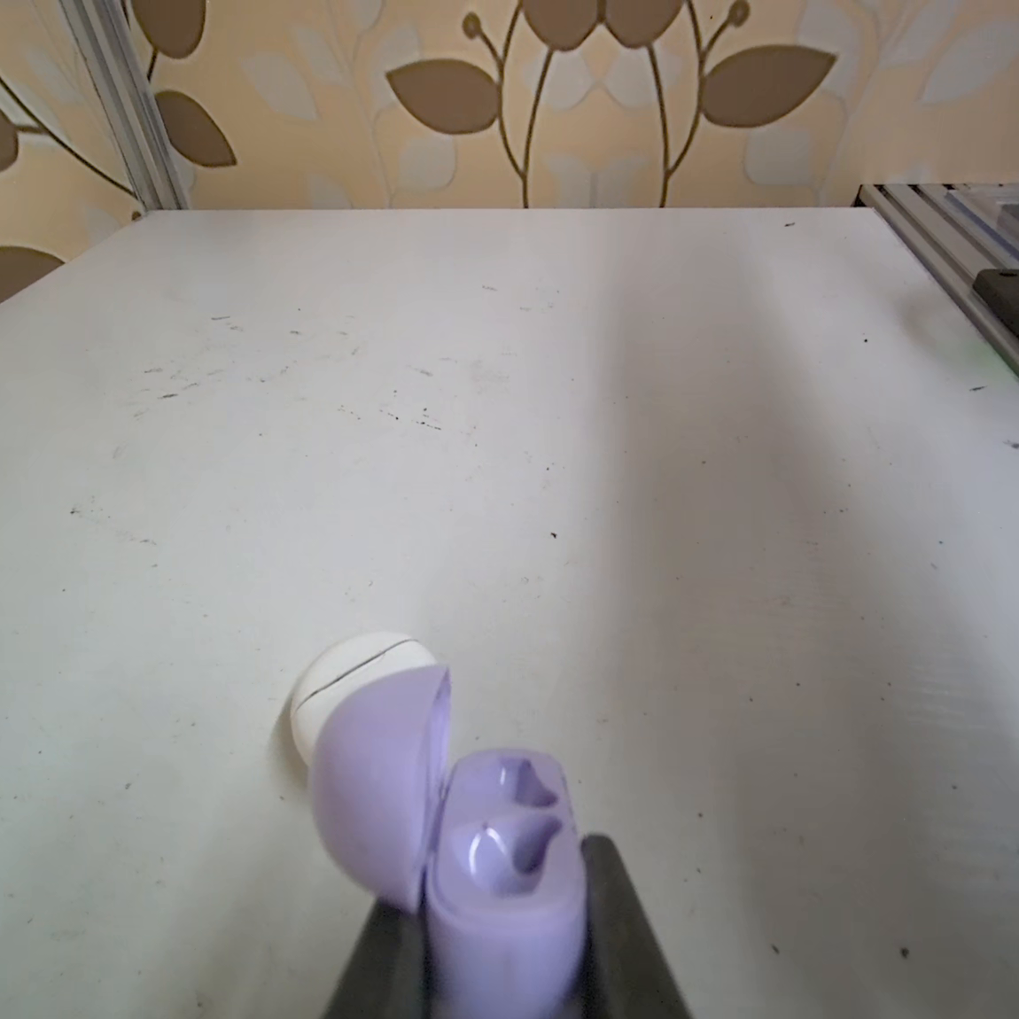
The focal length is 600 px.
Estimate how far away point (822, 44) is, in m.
0.51
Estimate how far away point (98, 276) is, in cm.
50.2
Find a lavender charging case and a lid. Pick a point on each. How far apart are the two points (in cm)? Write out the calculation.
Lavender charging case: pixel (466, 847), depth ≈ 7.4 cm
Lid: pixel (377, 769), depth ≈ 7.6 cm
Gap in the image plane ≈ 1.4 cm
Depth gap = 7.6 - 7.4 = 0.2 cm
Straight-line distance = √(gap in the image plane² + depth gap²) = √(1.4² + 0.2²) = 1.4 cm
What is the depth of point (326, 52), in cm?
56.9
